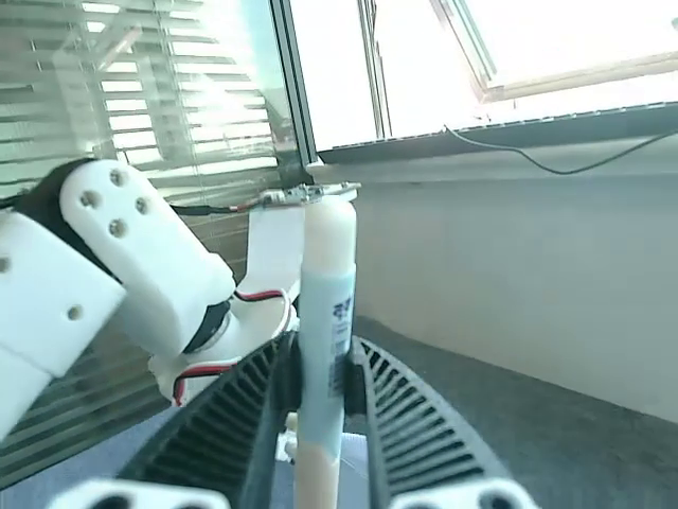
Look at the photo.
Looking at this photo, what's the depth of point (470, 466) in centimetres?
8.2 cm
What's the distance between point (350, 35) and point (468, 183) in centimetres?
38.2 cm
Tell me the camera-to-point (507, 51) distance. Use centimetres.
87.5 cm
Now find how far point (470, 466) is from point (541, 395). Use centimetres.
50.0 cm
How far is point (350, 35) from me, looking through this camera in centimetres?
77.9 cm
